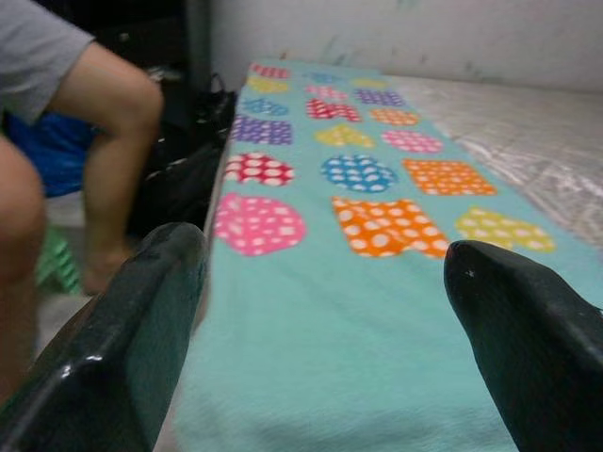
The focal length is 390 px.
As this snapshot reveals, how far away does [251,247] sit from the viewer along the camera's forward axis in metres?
0.441

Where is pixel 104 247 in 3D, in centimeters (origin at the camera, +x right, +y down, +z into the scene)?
(-45.4, 5.4, 86.5)

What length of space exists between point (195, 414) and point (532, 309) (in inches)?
10.79

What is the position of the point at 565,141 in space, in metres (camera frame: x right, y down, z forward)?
(0.629, -0.198, 0.935)

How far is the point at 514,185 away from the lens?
0.685 m

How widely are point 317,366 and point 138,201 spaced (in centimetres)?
80.9

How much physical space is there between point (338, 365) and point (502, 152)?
702mm

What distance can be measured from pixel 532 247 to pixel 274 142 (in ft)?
1.519

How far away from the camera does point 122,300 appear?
2.52 inches

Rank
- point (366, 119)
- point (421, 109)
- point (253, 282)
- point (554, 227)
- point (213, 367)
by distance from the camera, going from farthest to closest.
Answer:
1. point (421, 109)
2. point (366, 119)
3. point (554, 227)
4. point (253, 282)
5. point (213, 367)

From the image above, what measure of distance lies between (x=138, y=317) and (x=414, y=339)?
0.319m

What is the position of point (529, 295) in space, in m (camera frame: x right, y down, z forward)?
(0.040, 0.013, 0.068)

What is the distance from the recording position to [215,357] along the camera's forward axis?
0.309 m

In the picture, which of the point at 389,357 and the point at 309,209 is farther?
the point at 309,209

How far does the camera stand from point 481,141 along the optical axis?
879 mm

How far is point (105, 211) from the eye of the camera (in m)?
0.835

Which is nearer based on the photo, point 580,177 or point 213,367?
point 213,367

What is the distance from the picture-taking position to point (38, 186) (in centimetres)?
44.8

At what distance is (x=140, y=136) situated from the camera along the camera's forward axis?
0.792m

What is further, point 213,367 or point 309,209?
point 309,209

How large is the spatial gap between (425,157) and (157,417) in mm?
741

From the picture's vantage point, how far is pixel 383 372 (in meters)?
0.311

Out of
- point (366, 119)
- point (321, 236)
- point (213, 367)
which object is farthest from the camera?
point (366, 119)
